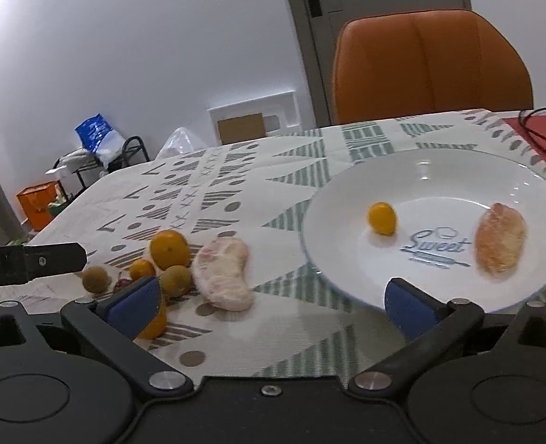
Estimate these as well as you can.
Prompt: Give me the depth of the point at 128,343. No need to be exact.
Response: approx. 7 cm

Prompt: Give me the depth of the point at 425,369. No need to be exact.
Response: approx. 6 cm

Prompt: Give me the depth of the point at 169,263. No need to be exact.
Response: approx. 30 cm

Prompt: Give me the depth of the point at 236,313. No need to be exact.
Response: approx. 25 cm

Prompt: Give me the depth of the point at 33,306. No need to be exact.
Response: approx. 31 cm

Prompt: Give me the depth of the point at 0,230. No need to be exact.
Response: approx. 222 cm

